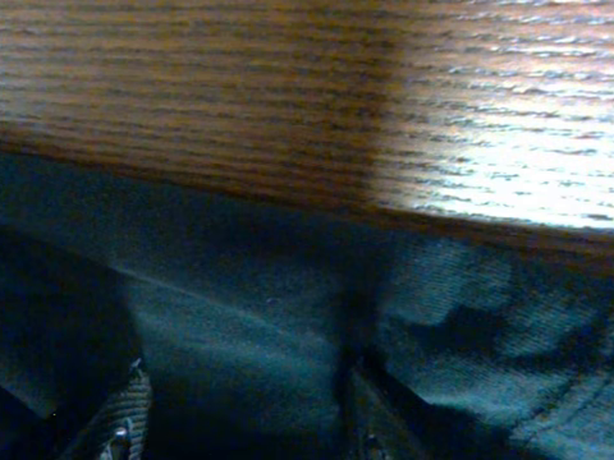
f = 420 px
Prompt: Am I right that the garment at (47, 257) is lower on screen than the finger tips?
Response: no

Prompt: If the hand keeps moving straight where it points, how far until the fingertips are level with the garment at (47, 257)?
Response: 0.012 m

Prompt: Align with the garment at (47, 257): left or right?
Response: left

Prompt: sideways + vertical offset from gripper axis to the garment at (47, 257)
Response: left: 0.046 m / up: 0.025 m

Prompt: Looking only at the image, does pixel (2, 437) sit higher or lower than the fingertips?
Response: lower

